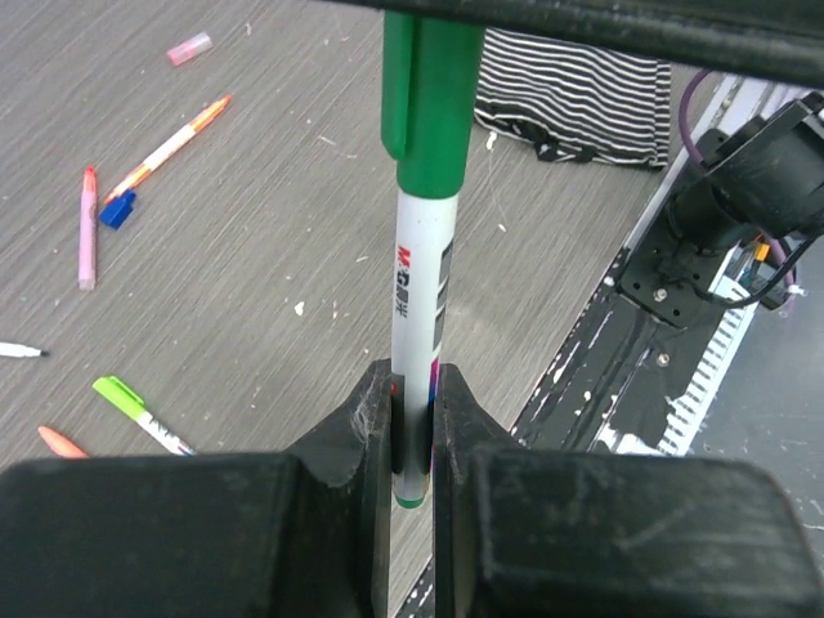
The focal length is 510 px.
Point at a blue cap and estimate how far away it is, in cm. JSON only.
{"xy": [116, 213], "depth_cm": 39.5}
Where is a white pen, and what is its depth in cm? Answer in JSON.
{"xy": [16, 350], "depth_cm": 36.6}
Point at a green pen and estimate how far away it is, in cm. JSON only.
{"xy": [110, 386], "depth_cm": 36.2}
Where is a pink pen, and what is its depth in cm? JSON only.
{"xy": [86, 260], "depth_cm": 38.5}
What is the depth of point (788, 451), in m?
0.413
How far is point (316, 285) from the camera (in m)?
0.408
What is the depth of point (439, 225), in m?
0.082
